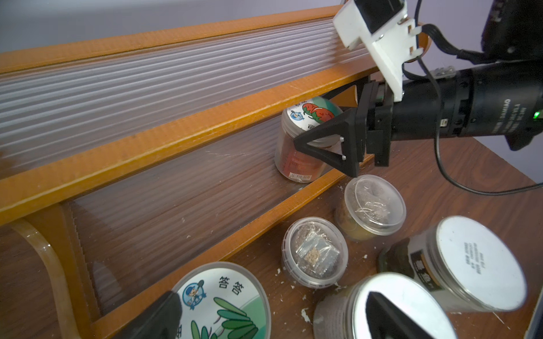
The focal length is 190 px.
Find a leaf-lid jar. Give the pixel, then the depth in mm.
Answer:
(230, 300), 145 mm

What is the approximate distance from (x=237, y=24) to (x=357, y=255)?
31.7 centimetres

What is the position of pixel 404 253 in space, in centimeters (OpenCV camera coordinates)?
(15.5, 9.2, 22.4)

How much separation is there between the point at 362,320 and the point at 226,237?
0.558 ft

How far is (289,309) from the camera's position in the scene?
22.1cm

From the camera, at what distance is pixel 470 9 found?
440mm

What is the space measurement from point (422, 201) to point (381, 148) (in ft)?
0.757

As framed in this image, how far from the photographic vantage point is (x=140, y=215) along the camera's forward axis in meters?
0.250

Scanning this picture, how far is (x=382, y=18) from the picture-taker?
0.161 metres

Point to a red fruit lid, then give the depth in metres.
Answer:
(309,114), 0.248 metres

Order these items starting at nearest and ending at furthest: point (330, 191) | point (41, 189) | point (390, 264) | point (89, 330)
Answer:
point (41, 189) < point (89, 330) < point (390, 264) < point (330, 191)

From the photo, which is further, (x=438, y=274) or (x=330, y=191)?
(x=330, y=191)

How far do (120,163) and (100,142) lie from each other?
0.029 meters

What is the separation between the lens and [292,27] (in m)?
0.255

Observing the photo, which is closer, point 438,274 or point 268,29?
point 438,274

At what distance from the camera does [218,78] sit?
17.6 cm

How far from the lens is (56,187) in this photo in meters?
0.104

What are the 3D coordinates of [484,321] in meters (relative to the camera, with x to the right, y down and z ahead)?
(0.285, 0.190, 0.250)

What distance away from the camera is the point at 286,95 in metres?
0.175
